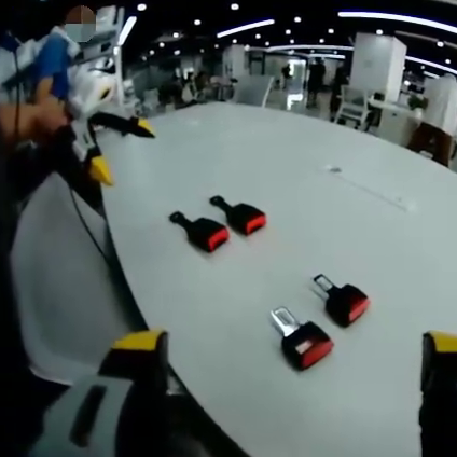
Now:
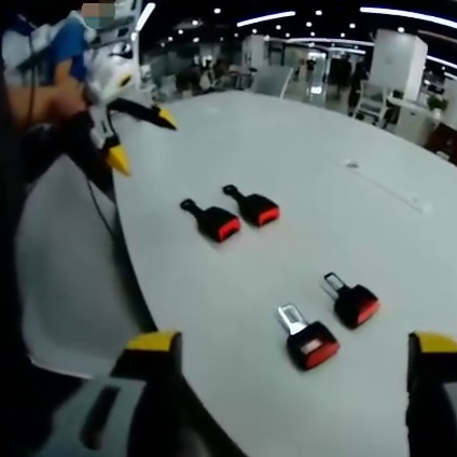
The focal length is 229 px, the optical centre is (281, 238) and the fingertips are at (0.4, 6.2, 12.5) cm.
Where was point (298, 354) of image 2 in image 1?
[293, 355]
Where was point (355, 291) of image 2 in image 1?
[344, 291]
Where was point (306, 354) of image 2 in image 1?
[301, 353]
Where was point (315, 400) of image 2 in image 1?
[311, 399]
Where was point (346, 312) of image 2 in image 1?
[337, 311]
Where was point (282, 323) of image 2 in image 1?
[276, 326]
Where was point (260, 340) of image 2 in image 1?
[254, 343]
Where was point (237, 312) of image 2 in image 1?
[231, 318]
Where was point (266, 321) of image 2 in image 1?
[260, 325]
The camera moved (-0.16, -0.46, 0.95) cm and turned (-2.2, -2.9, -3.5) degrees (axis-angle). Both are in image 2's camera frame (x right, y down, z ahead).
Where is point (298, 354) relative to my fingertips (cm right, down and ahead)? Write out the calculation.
Match in image 1: (293, 355)
Lens distortion: too large to triangulate
Depth ≈ 23.0 cm
Right of the camera ≈ 1.8 cm
Down from the camera ≈ 13.0 cm
From the fingertips = (right, down, depth) − fingertips = (1.8, 13.0, 23.0) − (0.4, 6.2, 12.5) = (1.4, 6.8, 10.5) cm
Between the fingers? no
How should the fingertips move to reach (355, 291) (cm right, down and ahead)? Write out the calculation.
Match in image 1: (344, 291)
Lens distortion: small
Corrected for the turn = (344, 291) rotated by (2.2, 2.9, 3.5) degrees = (353, 287)
Disparity in y = 287 − 291 = -4 px, too small to triangulate
Depth ≈ 28.6 cm
Right of the camera ≈ 9.7 cm
Down from the camera ≈ 7.1 cm
From the fingertips = (right, down, depth) − fingertips = (9.7, 7.1, 28.6) − (0.4, 6.2, 12.5) = (9.3, 0.9, 16.1) cm
Between the fingers? no
